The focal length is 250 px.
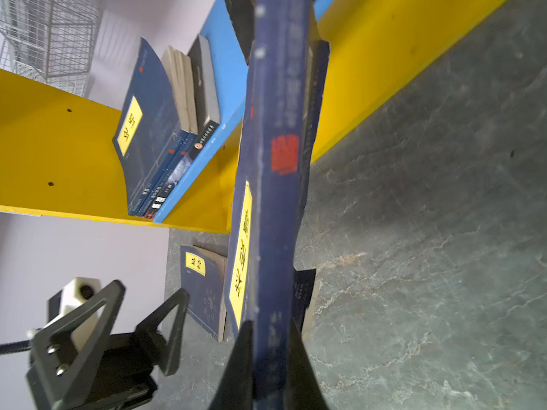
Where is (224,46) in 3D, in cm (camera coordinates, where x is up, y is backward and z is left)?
(17.1, -28.0, 5.7)

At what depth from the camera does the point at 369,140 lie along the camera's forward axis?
0.289 m

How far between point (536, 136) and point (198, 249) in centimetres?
52.5

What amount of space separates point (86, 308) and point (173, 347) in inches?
3.90

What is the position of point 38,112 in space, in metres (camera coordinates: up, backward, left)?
(0.124, -0.343, 0.336)

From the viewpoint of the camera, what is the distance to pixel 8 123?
0.313 meters

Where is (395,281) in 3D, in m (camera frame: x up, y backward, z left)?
(-0.067, -0.250, -0.116)

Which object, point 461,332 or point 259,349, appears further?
point 461,332

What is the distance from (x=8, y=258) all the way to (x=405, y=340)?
75.7cm

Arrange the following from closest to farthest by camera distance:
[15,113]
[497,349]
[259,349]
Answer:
1. [259,349]
2. [497,349]
3. [15,113]

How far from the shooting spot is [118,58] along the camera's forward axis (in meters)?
0.550

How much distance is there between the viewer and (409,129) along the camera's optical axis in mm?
257

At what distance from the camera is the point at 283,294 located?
6.5 cm

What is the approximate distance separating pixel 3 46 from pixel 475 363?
2.735ft

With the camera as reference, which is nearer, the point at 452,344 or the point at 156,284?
the point at 452,344

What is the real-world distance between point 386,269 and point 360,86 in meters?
0.193

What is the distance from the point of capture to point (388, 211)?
263 millimetres

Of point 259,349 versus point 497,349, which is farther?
point 497,349

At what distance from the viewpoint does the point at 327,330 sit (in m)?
0.298

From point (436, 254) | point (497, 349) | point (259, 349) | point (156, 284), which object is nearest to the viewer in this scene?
point (259, 349)

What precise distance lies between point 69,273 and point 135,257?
14.7cm

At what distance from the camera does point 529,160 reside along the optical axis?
0.191 metres

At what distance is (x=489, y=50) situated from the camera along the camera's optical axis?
0.215 metres
